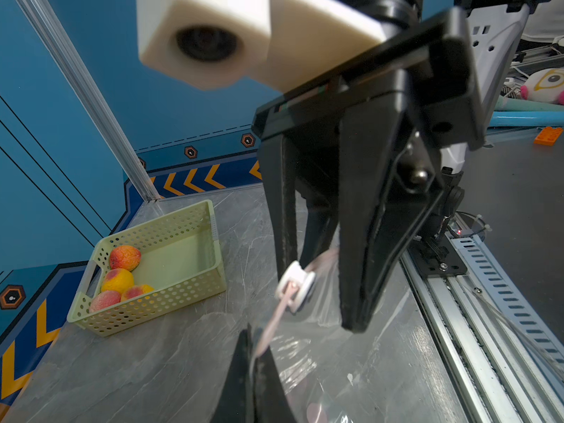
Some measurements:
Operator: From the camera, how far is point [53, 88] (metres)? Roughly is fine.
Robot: roughly 0.53 m
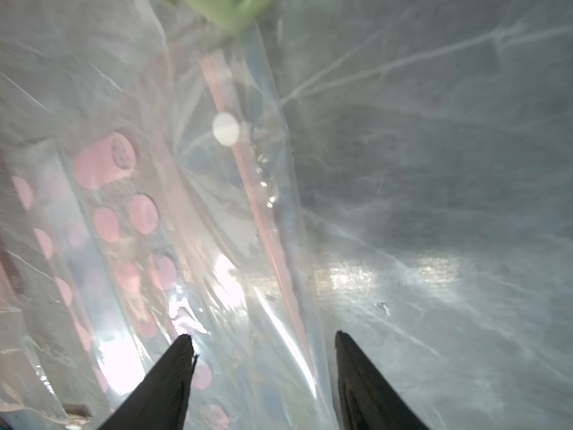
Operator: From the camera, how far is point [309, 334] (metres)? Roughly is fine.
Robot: roughly 0.15 m
